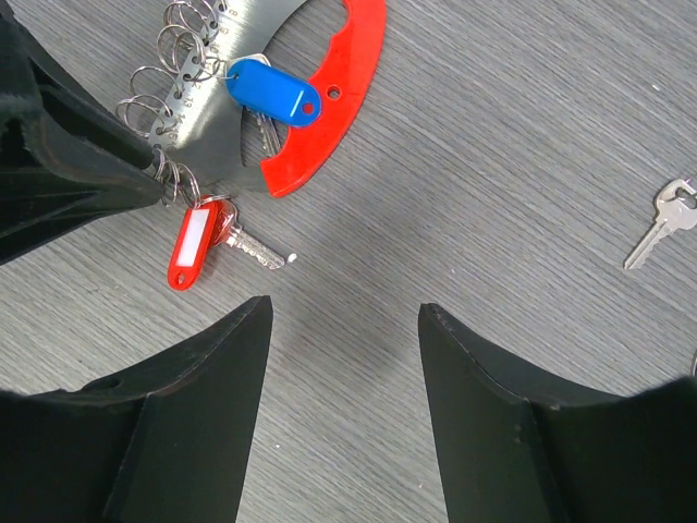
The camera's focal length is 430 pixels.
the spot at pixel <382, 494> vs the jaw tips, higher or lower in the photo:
lower
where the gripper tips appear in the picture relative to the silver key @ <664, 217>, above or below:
below
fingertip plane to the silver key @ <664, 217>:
7.4 centimetres
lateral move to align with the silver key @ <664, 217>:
16.3 centimetres to the right
